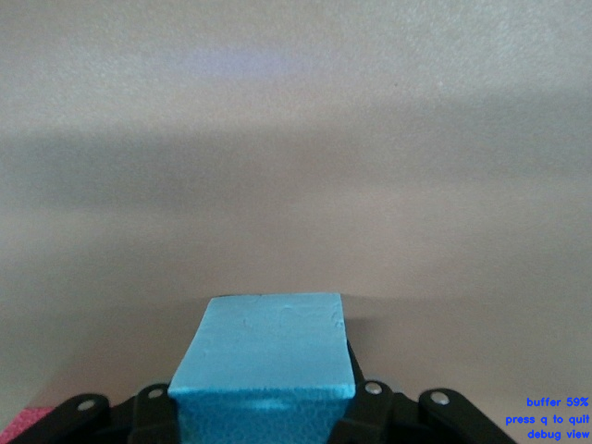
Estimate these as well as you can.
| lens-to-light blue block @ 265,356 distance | 4.8 inches |
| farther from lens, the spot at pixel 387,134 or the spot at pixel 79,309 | the spot at pixel 79,309 |
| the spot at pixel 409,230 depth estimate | 5.9 inches |
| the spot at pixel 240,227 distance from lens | 6.0 inches |
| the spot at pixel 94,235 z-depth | 6.2 inches |
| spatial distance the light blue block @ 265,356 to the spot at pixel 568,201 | 5.2 inches |
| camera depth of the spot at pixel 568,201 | 5.6 inches |
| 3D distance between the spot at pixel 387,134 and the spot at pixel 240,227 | 2.8 inches |
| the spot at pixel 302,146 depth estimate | 5.5 inches |
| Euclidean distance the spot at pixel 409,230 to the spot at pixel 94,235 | 5.4 inches |
